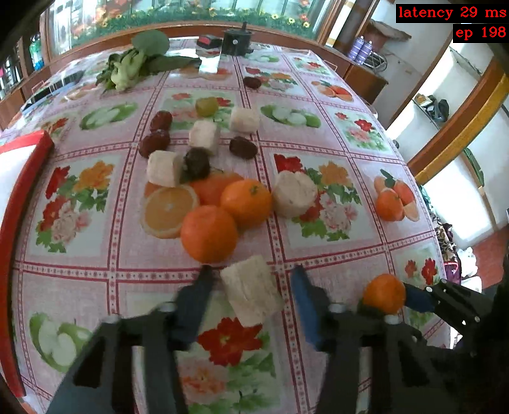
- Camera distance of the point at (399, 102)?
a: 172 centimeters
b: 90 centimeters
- b
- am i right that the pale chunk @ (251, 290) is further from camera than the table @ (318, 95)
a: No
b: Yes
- a
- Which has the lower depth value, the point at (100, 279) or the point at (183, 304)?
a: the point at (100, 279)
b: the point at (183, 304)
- b
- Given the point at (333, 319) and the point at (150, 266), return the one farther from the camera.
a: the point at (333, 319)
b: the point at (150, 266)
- b
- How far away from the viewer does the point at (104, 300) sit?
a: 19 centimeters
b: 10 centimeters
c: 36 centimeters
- b
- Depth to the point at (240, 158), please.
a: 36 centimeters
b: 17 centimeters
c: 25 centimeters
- b
